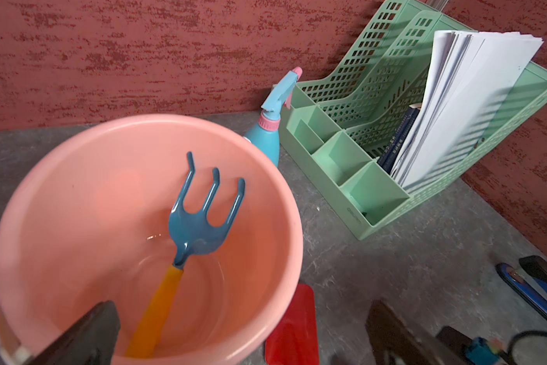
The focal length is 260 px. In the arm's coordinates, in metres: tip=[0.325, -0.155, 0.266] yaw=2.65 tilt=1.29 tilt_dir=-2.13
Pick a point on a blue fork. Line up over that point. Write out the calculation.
Blue fork: at (204, 211)
Going straight down, the gripper lands at: (211, 363)
Gap right in the picture ~ -0.010 m
Gap up in the picture ~ 0.144 m
Picture right, in the arm's axes = (cos(yaw), sin(yaw)) = (cos(2.65), sin(2.65)) = (-0.882, 0.472)
Picture up, in the arm's axes = (-sin(yaw), cos(yaw)) = (-0.472, -0.882)
Move = gap right * picture right + gap up * picture up = -0.010 * (-0.882, 0.472) + 0.144 * (-0.472, -0.882) = (-0.059, -0.132) m
Target = tip + move = (0.325, -0.155) + (-0.059, -0.132) = (0.266, -0.287) m
Distance to move = sqrt((-0.059)**2 + (-0.132)**2) = 0.145 m
Lined up before moving (within 0.02 m)? 0.145 >= 0.02, so no
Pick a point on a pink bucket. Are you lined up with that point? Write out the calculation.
Pink bucket: at (147, 118)
Going straight down, the gripper lands at: (211, 363)
Gap right in the picture ~ -0.083 m
Gap up in the picture ~ 0.188 m
Picture right, in the arm's axes = (cos(yaw), sin(yaw)) = (cos(2.65), sin(2.65)) = (-0.882, 0.472)
Picture up, in the arm's axes = (-sin(yaw), cos(yaw)) = (-0.472, -0.882)
Move = gap right * picture right + gap up * picture up = -0.083 * (-0.882, 0.472) + 0.188 * (-0.472, -0.882) = (-0.016, -0.205) m
Target = tip + move = (0.325, -0.155) + (-0.016, -0.205) = (0.309, -0.360) m
Distance to move = sqrt((-0.016)**2 + (-0.205)**2) = 0.206 m
Lined up (within 0.02 m)? 0.206 >= 0.02, so no
